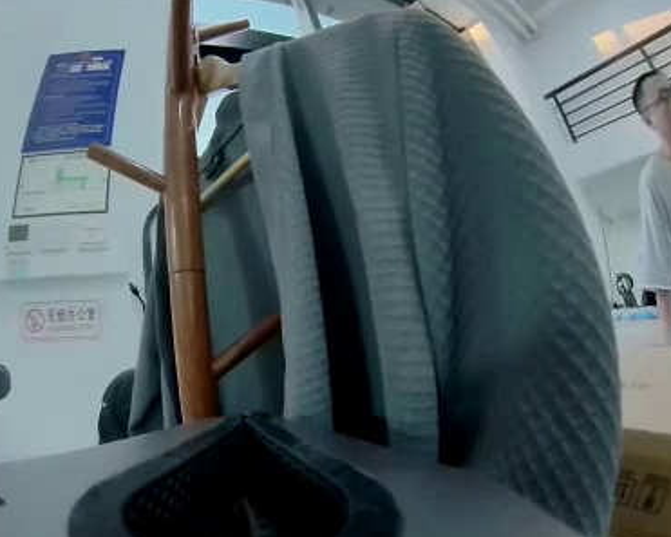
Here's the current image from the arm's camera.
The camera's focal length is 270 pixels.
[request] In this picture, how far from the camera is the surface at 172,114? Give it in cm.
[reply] Maybe 21.5 centimeters.
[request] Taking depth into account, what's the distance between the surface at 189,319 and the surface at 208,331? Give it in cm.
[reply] About 2.1 centimeters, straight-line.
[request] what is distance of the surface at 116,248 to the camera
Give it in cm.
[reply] It's 56.5 centimeters away.
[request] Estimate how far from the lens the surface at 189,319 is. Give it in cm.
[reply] Depth: 19.7 centimeters.
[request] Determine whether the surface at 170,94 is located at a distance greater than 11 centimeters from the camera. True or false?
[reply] true
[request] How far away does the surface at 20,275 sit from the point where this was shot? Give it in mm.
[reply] Estimated at 405 millimeters.
